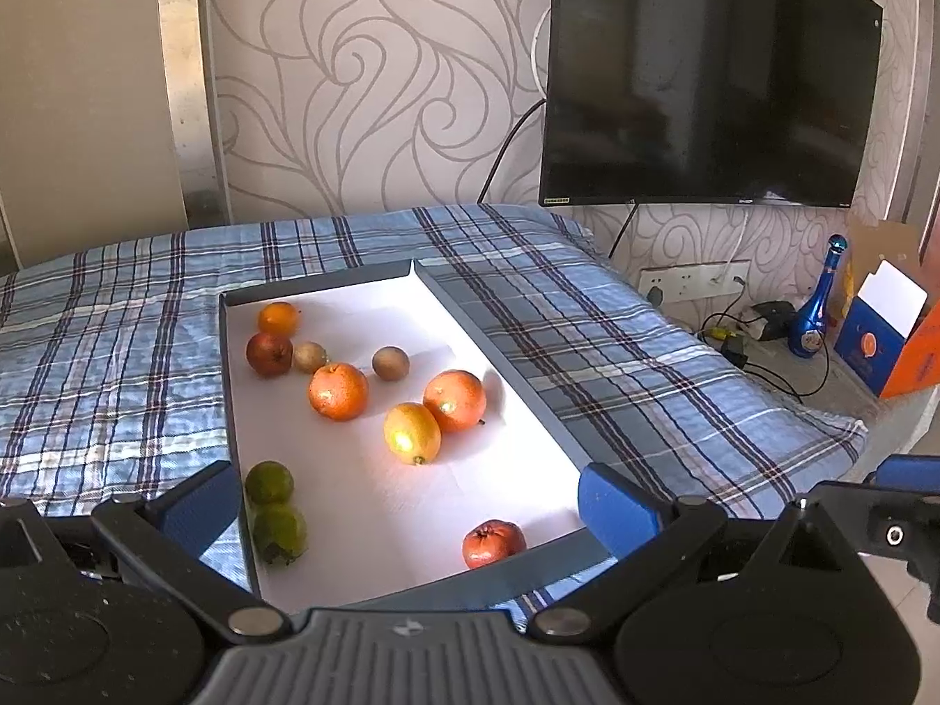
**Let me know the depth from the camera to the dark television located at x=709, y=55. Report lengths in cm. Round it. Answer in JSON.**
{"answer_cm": 66}

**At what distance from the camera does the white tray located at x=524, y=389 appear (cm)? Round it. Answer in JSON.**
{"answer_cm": 32}

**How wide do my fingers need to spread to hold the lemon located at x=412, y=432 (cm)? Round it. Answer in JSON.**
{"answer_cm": 3}

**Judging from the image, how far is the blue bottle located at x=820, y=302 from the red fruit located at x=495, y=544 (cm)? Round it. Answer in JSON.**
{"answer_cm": 122}

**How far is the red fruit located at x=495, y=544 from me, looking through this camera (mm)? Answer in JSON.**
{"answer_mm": 226}

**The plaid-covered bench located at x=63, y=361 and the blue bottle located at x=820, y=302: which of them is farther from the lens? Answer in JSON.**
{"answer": "blue bottle"}

